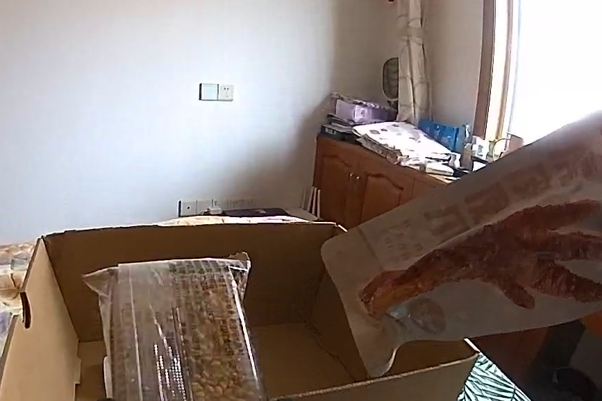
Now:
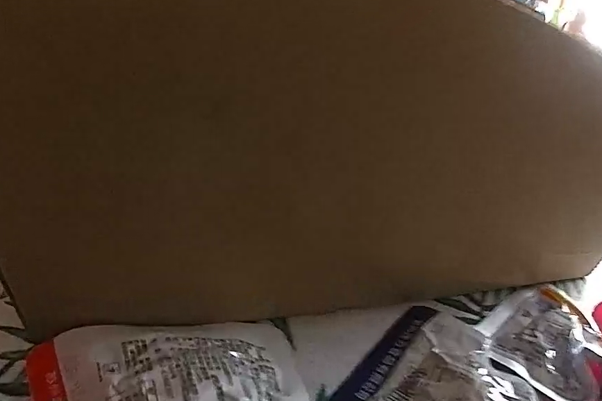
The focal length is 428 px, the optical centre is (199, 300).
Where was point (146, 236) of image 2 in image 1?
out of view
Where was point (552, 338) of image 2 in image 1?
out of view
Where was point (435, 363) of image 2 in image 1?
out of view
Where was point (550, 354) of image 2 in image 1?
out of view
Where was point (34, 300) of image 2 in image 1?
out of view
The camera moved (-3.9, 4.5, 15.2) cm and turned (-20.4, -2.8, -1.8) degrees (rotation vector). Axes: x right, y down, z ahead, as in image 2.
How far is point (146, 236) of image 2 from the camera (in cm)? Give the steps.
In image 1: out of view, so can't triangulate
Depth by eye ~ 11.0 cm
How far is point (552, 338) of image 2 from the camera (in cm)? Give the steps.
In image 1: out of view, so can't triangulate
Depth by eye ~ 13.3 cm
